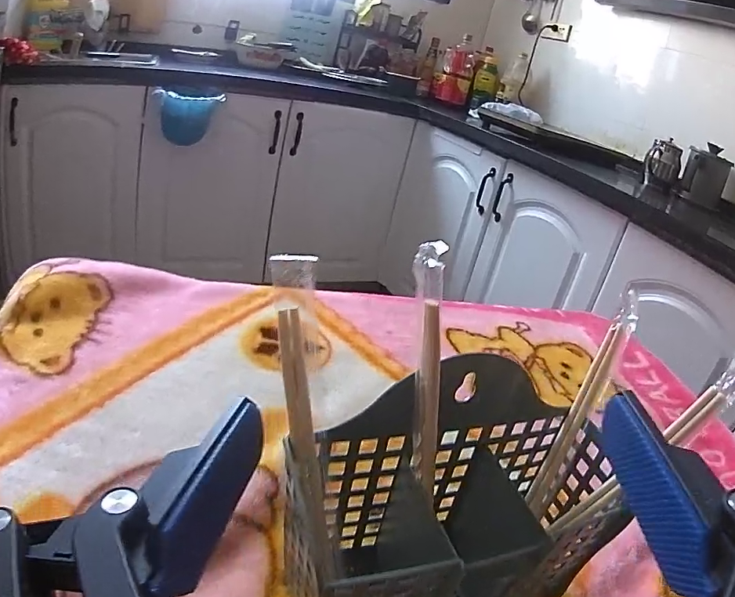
The straight-line distance between the pink bear blanket at pixel (59,454) and the dark grey slotted utensil basket at pixel (380,533) is 23.6 cm.
The depth of the dark grey slotted utensil basket at pixel (380,533) is 26.3 cm.
The vector from the spot at (219,208) to the spot at (219,388) has a length of 104.1 cm.
